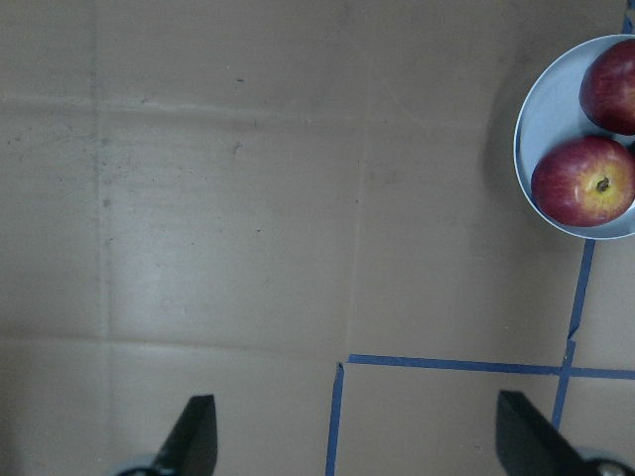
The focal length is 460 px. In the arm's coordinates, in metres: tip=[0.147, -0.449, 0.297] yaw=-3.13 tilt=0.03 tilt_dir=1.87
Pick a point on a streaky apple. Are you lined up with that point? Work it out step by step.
Streaky apple: at (582, 182)
Going straight down, the gripper lands at: (331, 258)
Gap right in the image ≈ 0.206 m
Gap up in the image ≈ 0.070 m
Image right, in the arm's axes = (cos(yaw), sin(yaw)) = (cos(-3.13), sin(-3.13)) = (-1.000, -0.012)
Image up, in the arm's axes = (-sin(yaw), cos(yaw)) = (0.012, -1.000)
Move = gap right × image right + gap up × image up = 0.206 × (-1.000, -0.012) + 0.070 × (0.012, -1.000) = (-0.205, -0.072) m
Goal = tip + move = (0.147, -0.449) + (-0.205, -0.072) = (-0.058, -0.521) m
Length of the move = √((-0.205)² + (-0.072)²) = 0.217 m
Lined up (within 0.02 m)? 0.217 ≥ 0.02, so no
